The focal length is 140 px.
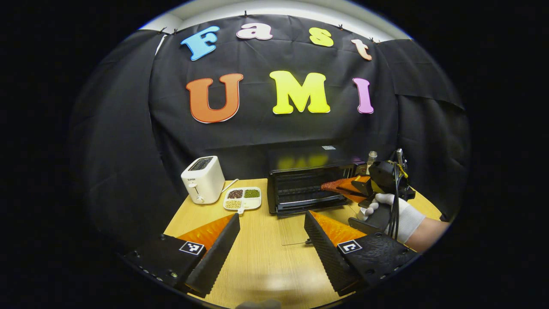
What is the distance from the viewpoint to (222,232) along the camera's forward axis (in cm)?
9.6

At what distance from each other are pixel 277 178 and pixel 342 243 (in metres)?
0.300

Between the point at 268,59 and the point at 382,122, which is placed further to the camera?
the point at 382,122

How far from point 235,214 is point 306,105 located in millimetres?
706

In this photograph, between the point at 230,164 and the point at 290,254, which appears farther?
the point at 230,164

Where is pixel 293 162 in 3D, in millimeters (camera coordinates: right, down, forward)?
(59, 17, 403)

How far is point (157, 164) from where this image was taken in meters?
0.519

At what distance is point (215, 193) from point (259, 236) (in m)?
0.254

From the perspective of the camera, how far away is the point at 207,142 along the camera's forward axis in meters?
0.623

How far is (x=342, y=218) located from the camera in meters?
0.375

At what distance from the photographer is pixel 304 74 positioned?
2.024ft

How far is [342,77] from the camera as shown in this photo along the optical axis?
2.066 feet

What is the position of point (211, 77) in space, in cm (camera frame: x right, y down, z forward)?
(-31.2, -45.9, 53.1)

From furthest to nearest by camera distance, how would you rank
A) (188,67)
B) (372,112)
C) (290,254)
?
(372,112), (188,67), (290,254)

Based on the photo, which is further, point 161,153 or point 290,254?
point 161,153

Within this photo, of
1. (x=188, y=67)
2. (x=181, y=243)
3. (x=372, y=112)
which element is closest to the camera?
(x=181, y=243)

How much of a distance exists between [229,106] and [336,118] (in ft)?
1.938

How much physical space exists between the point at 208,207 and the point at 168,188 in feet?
1.177

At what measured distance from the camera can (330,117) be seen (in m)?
0.709

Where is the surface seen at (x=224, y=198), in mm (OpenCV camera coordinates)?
(-202, 190, 516)

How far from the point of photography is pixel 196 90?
0.530 m

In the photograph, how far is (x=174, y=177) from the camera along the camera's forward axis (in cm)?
63.3

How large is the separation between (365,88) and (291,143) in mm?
677
